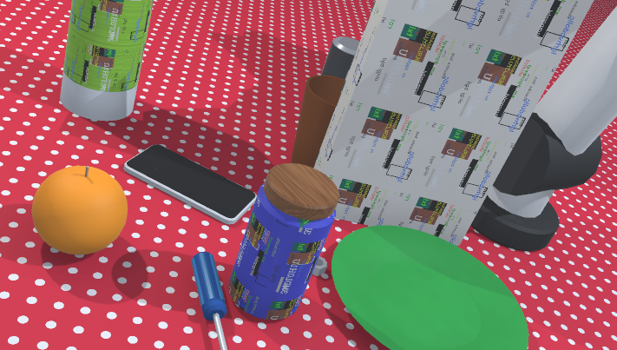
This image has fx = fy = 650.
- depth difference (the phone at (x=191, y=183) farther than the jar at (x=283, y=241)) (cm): 17.9
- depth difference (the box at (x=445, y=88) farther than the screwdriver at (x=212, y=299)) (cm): 11.2
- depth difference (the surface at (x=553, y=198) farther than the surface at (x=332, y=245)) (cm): 26.7
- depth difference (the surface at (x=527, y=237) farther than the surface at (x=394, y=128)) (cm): 11.4
